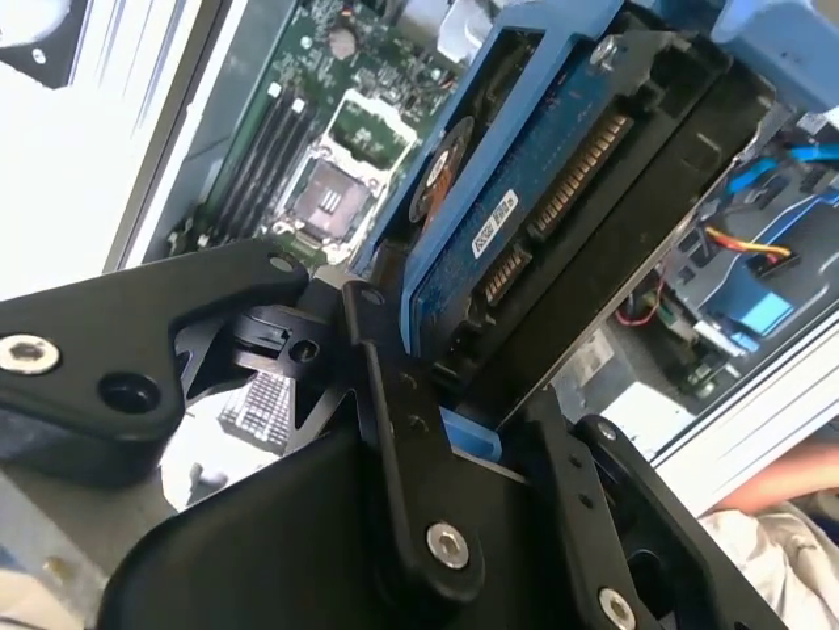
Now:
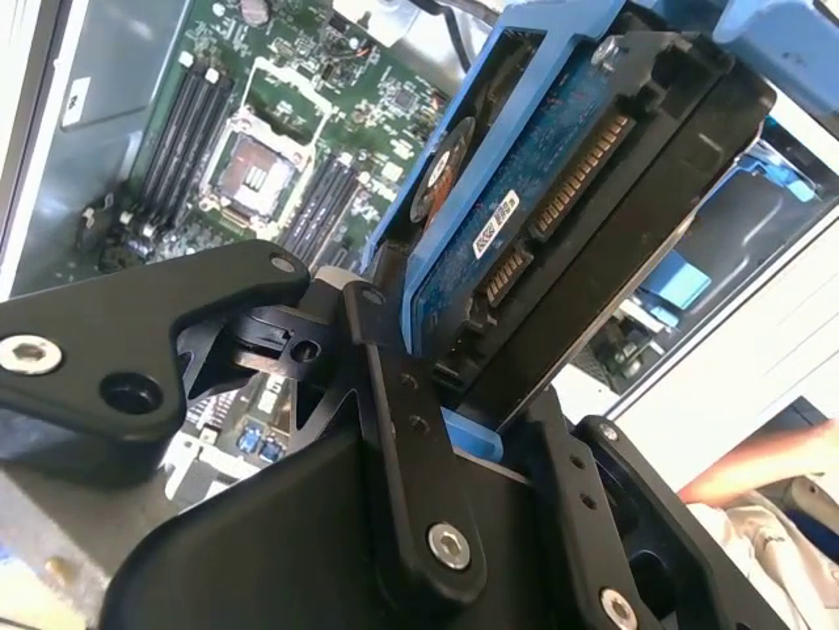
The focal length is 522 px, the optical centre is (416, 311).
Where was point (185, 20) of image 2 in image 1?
[274, 52]
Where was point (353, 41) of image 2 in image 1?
[435, 72]
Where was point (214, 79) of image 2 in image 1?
[299, 109]
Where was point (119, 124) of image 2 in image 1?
[211, 152]
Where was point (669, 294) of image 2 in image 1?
[750, 321]
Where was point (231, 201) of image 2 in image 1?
[305, 224]
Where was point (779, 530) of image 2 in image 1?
[810, 538]
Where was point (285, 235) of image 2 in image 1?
[356, 257]
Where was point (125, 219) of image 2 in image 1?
[202, 242]
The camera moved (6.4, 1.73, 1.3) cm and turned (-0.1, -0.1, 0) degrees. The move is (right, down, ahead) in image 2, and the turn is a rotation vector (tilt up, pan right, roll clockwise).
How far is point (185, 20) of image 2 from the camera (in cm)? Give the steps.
Match in image 1: (274, 52)
Lens distortion: small
With the camera's turn undone = (274, 52) rotated by (0.1, 0.1, 0) degrees = (275, 51)
Parallax in x = 275 - 185 = 90 px
Pixels from centre = 275 - 416 = -141 px
Depth = (focal length * move right - pixels from centre * move ahead) / parallax = (522 * 6.4 - (-141) * 1.3) / 90 = (3340.8 - (-183.3)) / 90 = 3524.1 / 90 = 39.2 cm
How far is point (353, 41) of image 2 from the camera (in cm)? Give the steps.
Match in image 1: (435, 72)
Lens distortion: small
With the camera's turn undone = (435, 72) rotated by (0.1, 0.1, 0) degrees = (436, 71)
Parallax in x = 436 - 353 = 83 px
Pixels from centre = 436 - 416 = 20 px
Depth = (focal length * move right - pixels from centre * move ahead) / parallax = (522 * 6.4 - 20 * 1.3) / 83 = (3340.8 - 26) / 83 = 3314.8 / 83 = 39.9 cm
